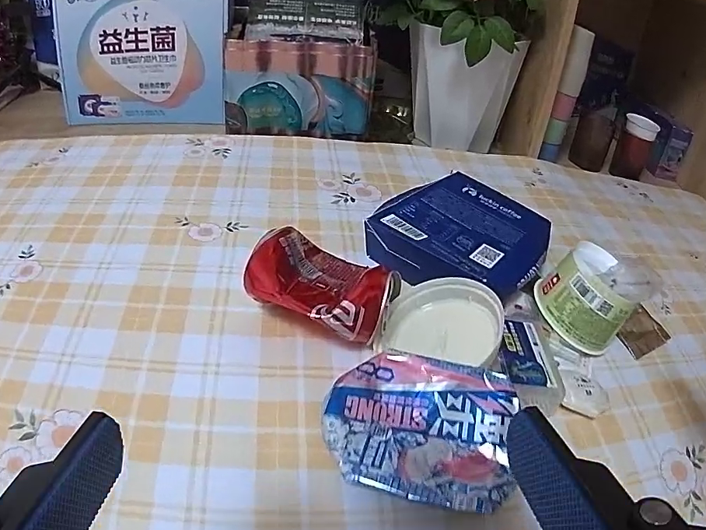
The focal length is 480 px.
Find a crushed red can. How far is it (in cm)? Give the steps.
Position in the image: (290, 272)
Edges: (252, 254), (384, 312)
Size in pixels = sqrt((384 - 252)**2 + (312 - 254)**2) = 144 px
Real size ~ 9.6 cm
Depth = focal length * real size / size in pixels = 480 * 9.6 / 144 = 32.0 cm
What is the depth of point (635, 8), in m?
0.738
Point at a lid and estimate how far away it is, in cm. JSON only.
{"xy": [450, 317], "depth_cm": 32.7}
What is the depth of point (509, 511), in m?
0.241
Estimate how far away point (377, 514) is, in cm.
24.1
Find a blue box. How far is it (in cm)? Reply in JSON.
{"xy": [454, 226], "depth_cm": 39.9}
